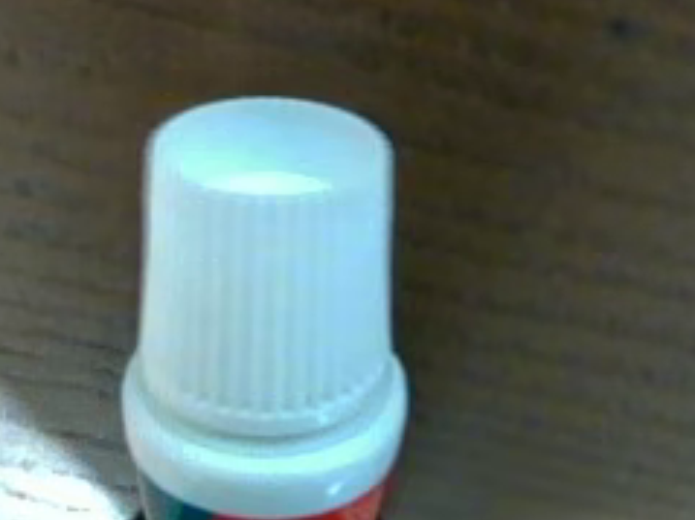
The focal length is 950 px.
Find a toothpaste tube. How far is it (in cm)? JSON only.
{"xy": [266, 376], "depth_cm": 6.8}
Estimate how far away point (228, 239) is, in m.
0.066
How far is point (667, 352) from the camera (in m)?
0.083
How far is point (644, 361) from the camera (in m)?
0.083
